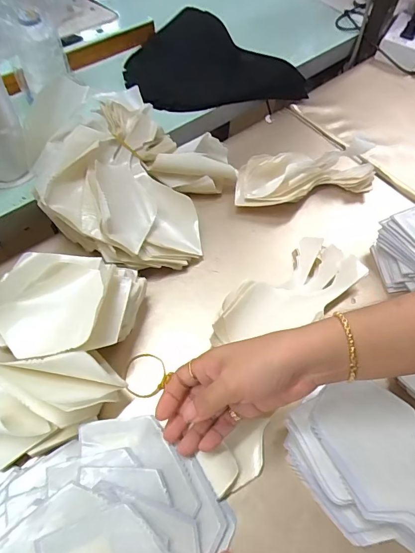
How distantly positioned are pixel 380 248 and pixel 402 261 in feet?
0.109

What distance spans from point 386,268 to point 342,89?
1.157ft

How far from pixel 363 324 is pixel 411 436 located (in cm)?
13.8

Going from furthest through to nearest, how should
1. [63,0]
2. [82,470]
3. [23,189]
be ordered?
[63,0], [23,189], [82,470]

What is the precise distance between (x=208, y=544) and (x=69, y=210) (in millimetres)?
340

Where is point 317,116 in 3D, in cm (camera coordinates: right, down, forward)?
(17.3, -25.2, 62.3)

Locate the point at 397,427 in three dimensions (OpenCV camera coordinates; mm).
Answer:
(173, 138, 361)

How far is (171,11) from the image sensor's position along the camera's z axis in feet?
3.412

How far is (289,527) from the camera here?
1.144 ft

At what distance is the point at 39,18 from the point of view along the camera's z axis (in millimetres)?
473

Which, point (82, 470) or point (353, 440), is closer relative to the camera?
point (82, 470)

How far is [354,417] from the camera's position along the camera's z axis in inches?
14.28

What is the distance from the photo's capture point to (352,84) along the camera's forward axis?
672 millimetres

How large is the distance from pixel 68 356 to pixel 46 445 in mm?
86

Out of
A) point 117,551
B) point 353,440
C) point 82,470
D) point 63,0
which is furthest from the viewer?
point 63,0

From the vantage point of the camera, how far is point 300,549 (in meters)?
0.342

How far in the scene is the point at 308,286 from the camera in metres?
0.462

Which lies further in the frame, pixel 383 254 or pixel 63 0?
pixel 63 0

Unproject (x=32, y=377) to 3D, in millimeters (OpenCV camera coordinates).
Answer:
(-153, 88, 345)

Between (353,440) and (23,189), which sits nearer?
(353,440)

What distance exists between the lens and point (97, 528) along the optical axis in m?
0.290

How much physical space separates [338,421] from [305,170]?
1.018 ft

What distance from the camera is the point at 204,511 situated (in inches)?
13.21
